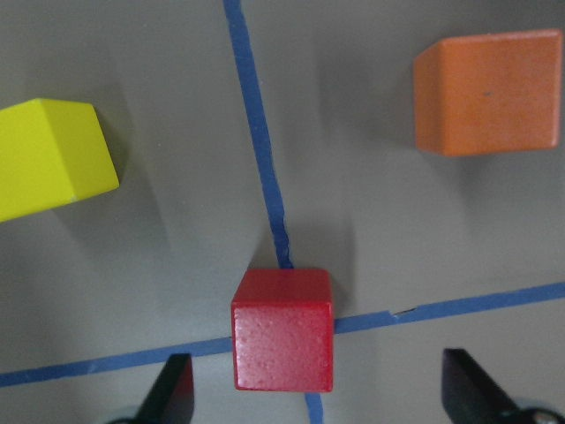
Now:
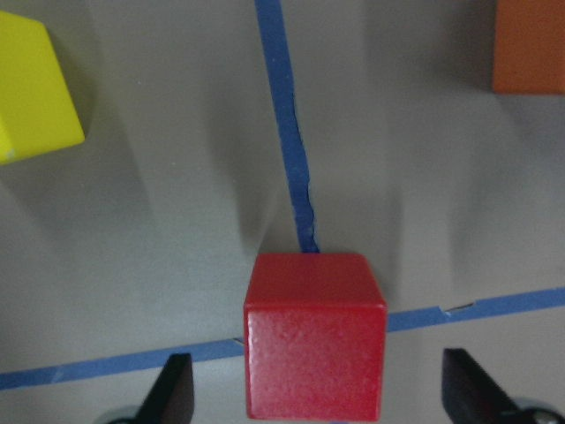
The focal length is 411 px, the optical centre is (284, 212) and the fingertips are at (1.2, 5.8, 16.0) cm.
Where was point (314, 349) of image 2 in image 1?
[282, 335]
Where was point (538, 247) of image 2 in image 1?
[462, 265]
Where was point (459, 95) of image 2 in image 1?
[392, 152]
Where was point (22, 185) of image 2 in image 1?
[72, 217]
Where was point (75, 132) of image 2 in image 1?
[113, 180]
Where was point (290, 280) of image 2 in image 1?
[266, 287]
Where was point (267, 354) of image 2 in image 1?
[248, 340]
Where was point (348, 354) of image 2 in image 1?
[306, 339]
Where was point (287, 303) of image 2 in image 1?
[261, 301]
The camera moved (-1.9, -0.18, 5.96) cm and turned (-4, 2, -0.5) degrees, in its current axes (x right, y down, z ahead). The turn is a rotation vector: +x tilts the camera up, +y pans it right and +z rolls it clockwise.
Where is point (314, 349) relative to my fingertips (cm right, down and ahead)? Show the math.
Same point in image 1: (282, 335)
Lens distortion: small
Corrected for the turn = (282, 335) rotated by (4, -2, 0.5) degrees = (267, 304)
Disparity in x = 267 - 314 = -47 px
Pixels from centre = 267 - 284 = -17 px
Depth = (focal length × move right - pixels from centre × move ahead) / disparity = (411 × (-1.9) - (-17) × 5.96) / (-47) = (-780.9 - (-101.32)) / (-47) = -679.58 / (-47) = 14.5 cm
Right of the camera = (x - centre x) × depth / focal length = (314 - 284) × 14.5 / 411 = 1.1 cm
Down from the camera = (y - centre y) × depth / focal length = (349 - 212) × 14.5 / 411 = 4.8 cm
Offset = (right, down, depth) - fingertips = (1.1, 4.8, 14.5) - (1.2, 5.8, 16.0) = (-0.1, -1.0, -1.5) cm
Between the fingers? maybe
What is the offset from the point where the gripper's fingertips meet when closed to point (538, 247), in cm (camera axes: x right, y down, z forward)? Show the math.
Same point in image 1: (462, 265)
Lens distortion: small
Corrected for the turn = (462, 265) rotated by (4, -2, 0.5) degrees = (444, 237)
Disparity in x = 444 - 538 = -94 px
Pixels from centre = 444 - 284 = 160 px
Depth = (focal length × move right - pixels from centre × move ahead) / disparity = (411 × (-1.9) - 160 × 5.96) / (-94) = (-780.9 - 953.6) / (-94) = -1734.5 / (-94) = 18.5 cm
Right of the camera = (x - centre x) × depth / focal length = (538 - 284) × 18.5 / 411 = 11.4 cm
Down from the camera = (y - centre y) × depth / focal length = (247 - 212) × 18.5 / 411 = 1.6 cm
Offset = (right, down, depth) - fingertips = (11.4, 1.6, 18.5) - (1.2, 5.8, 16.0) = (10.2, -4.2, 2.5) cm
Between the fingers? no
